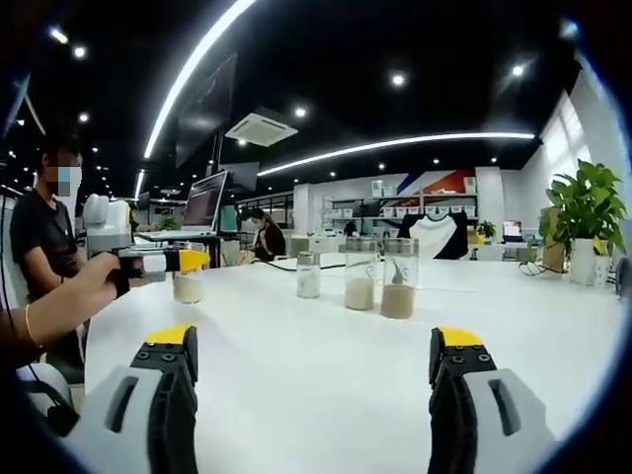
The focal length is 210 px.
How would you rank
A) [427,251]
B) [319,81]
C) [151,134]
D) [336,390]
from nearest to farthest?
1. [336,390]
2. [427,251]
3. [319,81]
4. [151,134]

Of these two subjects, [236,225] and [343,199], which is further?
[343,199]

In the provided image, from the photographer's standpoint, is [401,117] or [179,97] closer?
[179,97]

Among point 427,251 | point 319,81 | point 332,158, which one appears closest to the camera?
point 427,251

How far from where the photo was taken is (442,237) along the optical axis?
98.2 cm

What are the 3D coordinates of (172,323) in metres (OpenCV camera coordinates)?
(-0.203, 0.125, 0.231)

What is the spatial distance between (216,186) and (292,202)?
5109 mm

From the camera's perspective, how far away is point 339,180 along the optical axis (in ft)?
18.796

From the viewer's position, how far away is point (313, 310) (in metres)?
0.336

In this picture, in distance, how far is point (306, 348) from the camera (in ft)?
0.702

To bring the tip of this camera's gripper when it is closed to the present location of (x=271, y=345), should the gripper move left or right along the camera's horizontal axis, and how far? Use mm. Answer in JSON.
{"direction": "left", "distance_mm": 61}

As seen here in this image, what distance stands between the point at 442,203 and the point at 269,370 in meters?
5.117

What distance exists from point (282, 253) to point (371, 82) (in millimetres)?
2586

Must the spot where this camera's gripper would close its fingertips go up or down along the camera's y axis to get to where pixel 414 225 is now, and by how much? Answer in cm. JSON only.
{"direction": "up", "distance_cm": 12.4}

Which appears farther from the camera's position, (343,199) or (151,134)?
(343,199)

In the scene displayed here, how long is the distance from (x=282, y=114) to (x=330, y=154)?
1544mm

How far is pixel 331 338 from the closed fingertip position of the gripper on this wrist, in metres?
0.133

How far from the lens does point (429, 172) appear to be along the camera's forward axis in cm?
450.5

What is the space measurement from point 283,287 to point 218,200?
17.53 inches

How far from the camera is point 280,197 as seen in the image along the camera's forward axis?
5.806 metres

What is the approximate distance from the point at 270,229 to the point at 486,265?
7.214 ft

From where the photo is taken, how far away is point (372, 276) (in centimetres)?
33.2

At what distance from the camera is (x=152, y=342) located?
73 mm

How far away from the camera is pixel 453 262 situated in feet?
2.658

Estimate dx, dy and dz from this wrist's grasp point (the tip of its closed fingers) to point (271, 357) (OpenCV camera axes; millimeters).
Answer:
(-56, 72, 62)

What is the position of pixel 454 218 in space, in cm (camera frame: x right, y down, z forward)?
(77.7, -10.0, 95.8)

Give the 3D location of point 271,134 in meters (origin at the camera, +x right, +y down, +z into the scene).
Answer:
(-0.721, -1.733, 3.194)
